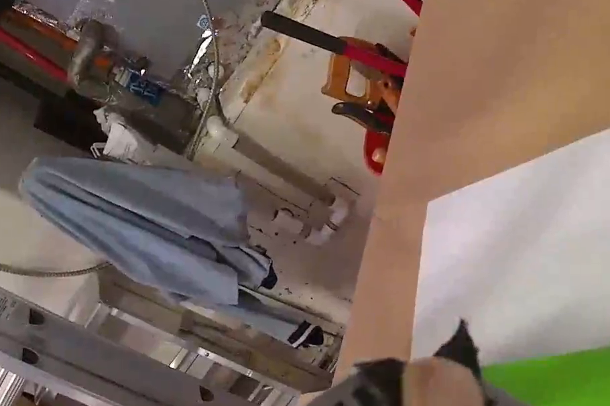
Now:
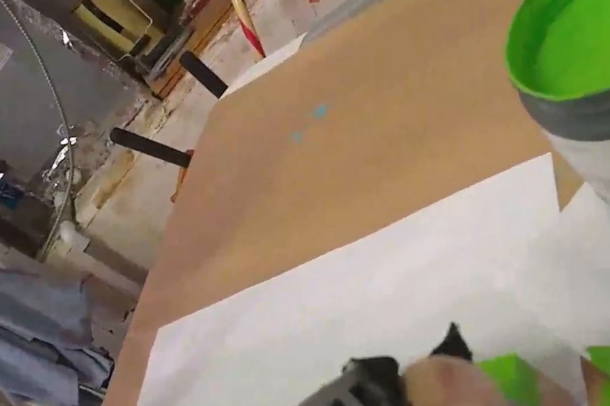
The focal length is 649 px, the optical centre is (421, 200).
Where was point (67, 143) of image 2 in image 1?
[208, 35]
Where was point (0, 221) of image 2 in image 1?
[144, 119]
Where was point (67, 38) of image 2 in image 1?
out of view
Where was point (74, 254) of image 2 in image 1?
[223, 150]
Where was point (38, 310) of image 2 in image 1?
[193, 207]
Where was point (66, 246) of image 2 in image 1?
[215, 142]
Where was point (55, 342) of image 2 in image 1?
[212, 240]
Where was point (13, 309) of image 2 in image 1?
[169, 205]
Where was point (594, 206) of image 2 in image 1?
out of view
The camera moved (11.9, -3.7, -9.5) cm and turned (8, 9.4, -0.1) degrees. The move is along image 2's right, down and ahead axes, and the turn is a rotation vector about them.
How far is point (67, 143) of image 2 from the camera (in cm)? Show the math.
Same point in image 1: (208, 35)
Lens distortion: too large to triangulate
Depth ≈ 141.4 cm
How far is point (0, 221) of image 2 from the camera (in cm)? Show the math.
Same point in image 1: (144, 119)
Lens distortion: too large to triangulate
Depth ≈ 134.8 cm
